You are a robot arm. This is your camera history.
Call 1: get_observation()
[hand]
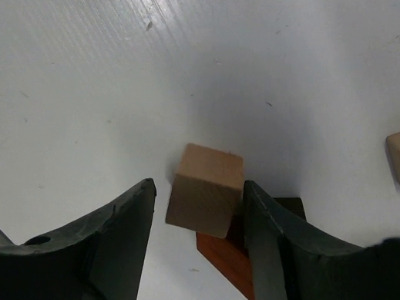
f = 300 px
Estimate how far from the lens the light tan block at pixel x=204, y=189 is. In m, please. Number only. 0.132
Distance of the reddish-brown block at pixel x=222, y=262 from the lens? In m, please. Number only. 0.160
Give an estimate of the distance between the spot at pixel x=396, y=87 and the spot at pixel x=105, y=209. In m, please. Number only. 0.129
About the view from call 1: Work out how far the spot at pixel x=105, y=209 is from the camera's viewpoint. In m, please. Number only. 0.104
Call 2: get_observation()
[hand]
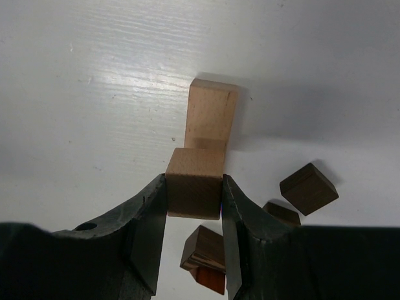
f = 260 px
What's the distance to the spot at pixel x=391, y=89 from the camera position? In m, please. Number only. 0.153
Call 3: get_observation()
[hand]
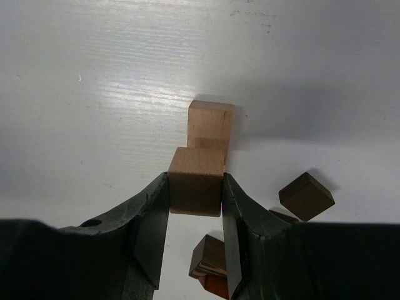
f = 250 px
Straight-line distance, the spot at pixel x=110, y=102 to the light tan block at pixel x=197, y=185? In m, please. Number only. 0.099
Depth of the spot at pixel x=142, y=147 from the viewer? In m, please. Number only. 0.201
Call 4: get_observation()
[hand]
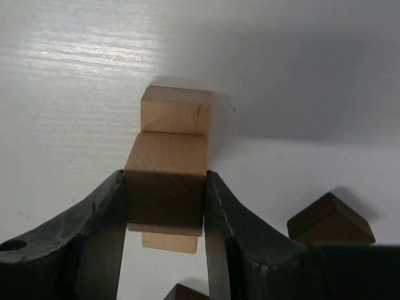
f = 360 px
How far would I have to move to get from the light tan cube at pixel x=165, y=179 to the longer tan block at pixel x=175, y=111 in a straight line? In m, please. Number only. 0.031
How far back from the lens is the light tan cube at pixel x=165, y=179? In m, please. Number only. 0.136
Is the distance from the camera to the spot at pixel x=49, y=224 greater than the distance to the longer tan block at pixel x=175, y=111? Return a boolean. false
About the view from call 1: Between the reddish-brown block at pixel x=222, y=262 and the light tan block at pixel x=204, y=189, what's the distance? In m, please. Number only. 0.051
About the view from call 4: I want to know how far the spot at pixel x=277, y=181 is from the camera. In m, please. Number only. 0.186
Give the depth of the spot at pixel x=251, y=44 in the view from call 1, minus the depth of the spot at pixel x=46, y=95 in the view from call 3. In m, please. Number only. -0.059
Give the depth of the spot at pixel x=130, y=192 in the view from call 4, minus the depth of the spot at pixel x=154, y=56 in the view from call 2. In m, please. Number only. -0.025
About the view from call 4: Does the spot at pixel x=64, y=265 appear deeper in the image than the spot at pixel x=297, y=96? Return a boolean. false
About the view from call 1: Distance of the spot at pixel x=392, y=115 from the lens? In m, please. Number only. 0.134
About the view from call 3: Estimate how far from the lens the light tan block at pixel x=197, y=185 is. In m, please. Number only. 0.137
